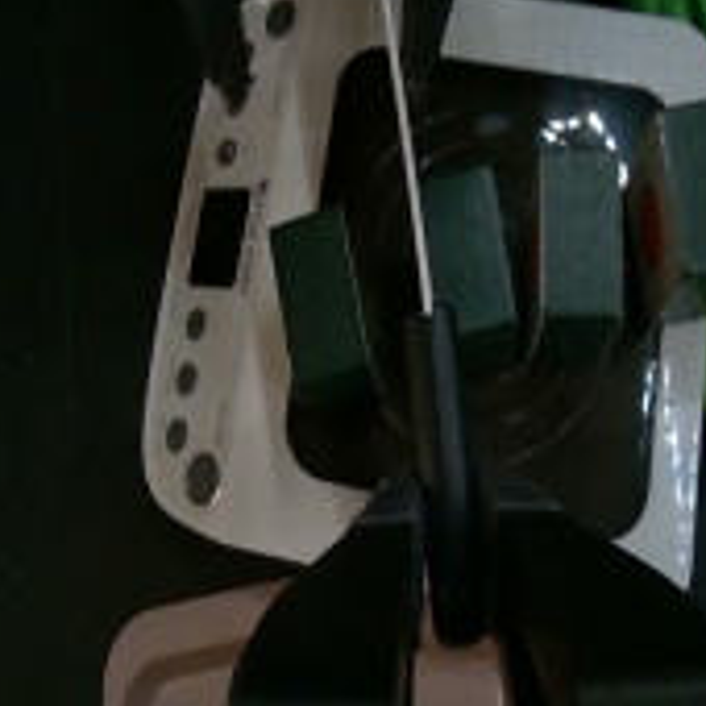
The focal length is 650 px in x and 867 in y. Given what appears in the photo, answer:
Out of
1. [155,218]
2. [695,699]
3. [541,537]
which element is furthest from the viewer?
[155,218]

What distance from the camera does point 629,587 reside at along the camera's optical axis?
0.082m

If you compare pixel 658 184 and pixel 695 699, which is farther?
pixel 658 184

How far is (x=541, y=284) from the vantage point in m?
0.166

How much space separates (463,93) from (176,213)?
0.373 ft

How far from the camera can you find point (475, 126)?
0.218 m

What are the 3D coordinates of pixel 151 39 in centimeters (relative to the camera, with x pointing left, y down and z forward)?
(8.1, -9.5, 27.6)

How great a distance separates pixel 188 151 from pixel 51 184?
56 millimetres

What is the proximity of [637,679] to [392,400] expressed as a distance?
5.24 inches

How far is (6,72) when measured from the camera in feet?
0.927

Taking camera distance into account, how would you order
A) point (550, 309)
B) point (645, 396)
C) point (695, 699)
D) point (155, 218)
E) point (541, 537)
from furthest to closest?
point (155, 218) > point (645, 396) > point (550, 309) > point (541, 537) > point (695, 699)

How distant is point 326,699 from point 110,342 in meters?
0.203

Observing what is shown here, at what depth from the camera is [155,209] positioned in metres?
0.260

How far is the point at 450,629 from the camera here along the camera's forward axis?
0.118 metres

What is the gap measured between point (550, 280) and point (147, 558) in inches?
6.12

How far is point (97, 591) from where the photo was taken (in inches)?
9.13

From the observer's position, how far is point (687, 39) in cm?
21.2

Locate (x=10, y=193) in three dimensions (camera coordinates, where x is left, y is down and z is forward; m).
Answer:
(0.135, -0.047, 0.270)

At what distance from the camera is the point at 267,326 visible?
21.2 cm

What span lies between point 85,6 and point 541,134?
7.63 inches

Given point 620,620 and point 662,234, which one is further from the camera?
point 662,234

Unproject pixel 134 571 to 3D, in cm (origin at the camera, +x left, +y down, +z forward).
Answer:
(7.6, 5.8, 23.2)

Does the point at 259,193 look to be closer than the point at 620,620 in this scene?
No
